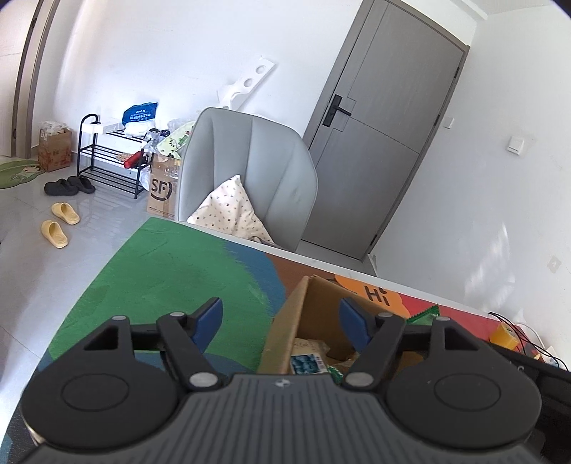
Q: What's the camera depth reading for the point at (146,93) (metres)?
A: 1.53
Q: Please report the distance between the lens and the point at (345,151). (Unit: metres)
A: 1.74
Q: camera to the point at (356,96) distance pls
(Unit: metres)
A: 1.55
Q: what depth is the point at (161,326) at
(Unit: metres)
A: 0.09
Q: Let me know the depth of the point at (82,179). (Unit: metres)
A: 1.55
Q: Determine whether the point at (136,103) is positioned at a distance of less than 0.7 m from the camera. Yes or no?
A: No.
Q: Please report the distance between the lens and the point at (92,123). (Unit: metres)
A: 1.51
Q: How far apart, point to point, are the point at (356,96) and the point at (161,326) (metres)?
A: 1.84
